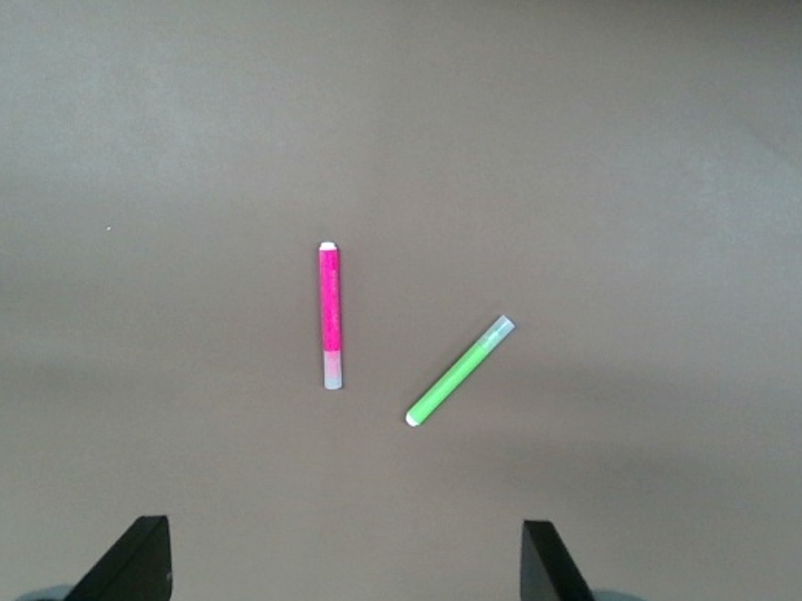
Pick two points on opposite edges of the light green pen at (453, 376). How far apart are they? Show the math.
Actual span ≈ 13.4 cm
Opposite edges: (408, 423), (509, 319)
Span in the image = √((509 - 408)² + (423 - 319)²) = 145 px
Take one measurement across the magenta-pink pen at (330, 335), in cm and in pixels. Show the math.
Actual span ≈ 13.4 cm
Opposite edges: (328, 241), (332, 388)
Span in the image = √((332 - 328)² + (388 - 241)²) = 147 px
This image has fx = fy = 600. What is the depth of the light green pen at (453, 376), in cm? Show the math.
Distance from the camera = focal length · actual span / span in the image = 600 · 13.4 / 145 = 55.4 cm
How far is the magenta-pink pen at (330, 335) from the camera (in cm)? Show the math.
Distance from the camera = focal length · actual span / span in the image = 600 · 13.4 / 147 = 54.7 cm
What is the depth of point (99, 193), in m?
0.53
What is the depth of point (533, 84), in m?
0.51
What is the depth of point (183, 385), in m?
0.56
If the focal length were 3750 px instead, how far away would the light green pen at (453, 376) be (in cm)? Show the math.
Distance from the camera = focal length · actual span / span in the image = 3750 · 13.4 / 145 = 346.6 cm
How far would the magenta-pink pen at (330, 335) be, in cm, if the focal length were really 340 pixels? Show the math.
Distance from the camera = focal length · actual span / span in the image = 340 · 13.4 / 147 = 31.0 cm
